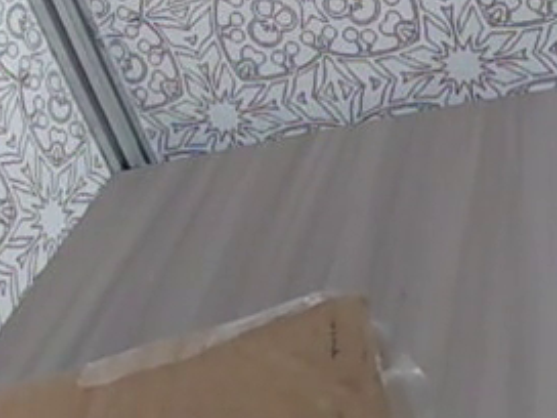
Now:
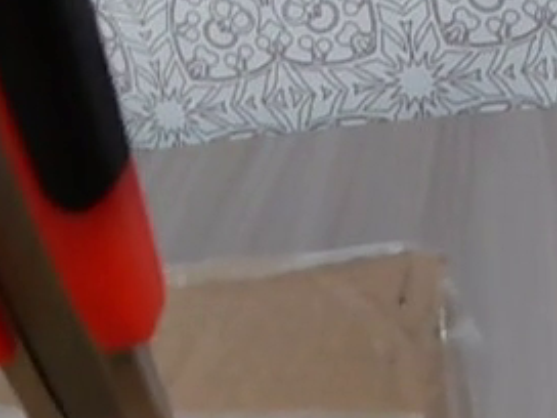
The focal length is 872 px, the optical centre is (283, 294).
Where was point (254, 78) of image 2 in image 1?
[303, 74]
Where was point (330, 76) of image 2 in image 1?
[378, 66]
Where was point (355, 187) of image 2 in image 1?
[405, 179]
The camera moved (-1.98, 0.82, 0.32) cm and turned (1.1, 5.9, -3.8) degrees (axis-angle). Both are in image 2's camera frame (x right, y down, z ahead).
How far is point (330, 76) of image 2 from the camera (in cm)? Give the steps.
Match in image 1: (378, 66)
Lens distortion: too large to triangulate
Depth by eye ≈ 66.3 cm
